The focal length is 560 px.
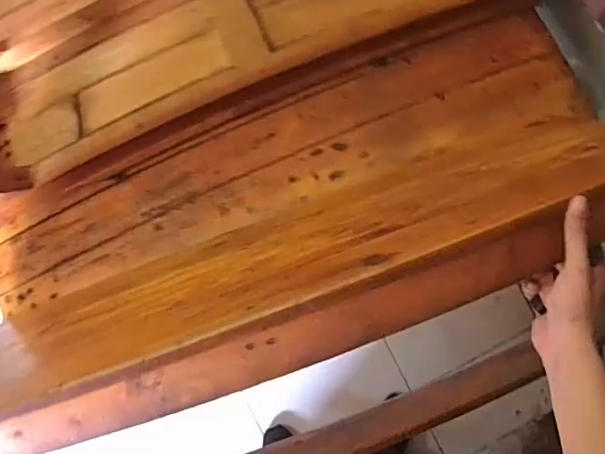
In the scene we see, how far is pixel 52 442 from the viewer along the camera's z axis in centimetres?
44.6

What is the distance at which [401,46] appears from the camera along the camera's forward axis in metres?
0.82

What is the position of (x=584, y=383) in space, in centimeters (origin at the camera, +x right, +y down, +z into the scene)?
(23.2, 13.1, 41.0)

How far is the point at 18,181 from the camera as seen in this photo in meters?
0.74

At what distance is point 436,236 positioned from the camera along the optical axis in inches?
18.02

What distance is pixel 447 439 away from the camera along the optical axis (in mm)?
1406

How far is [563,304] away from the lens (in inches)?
17.41

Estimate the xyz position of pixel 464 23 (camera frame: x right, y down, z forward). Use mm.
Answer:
(252, -328, 826)

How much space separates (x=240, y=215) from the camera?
2.589 feet

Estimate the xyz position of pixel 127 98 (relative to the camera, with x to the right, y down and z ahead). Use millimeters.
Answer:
(-280, -201, 841)

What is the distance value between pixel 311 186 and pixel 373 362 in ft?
2.65

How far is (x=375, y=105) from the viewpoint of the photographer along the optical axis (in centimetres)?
82.2

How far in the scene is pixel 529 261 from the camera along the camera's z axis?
46.6cm
